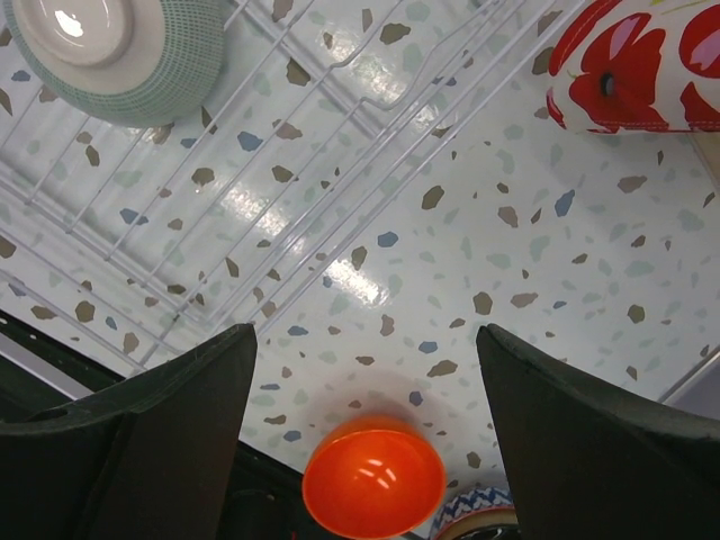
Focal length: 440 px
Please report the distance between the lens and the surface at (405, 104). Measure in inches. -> 12 in
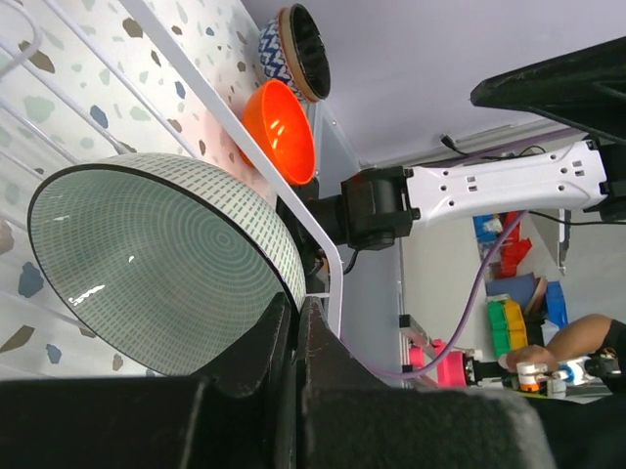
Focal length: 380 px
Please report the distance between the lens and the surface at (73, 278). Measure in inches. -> 6 in
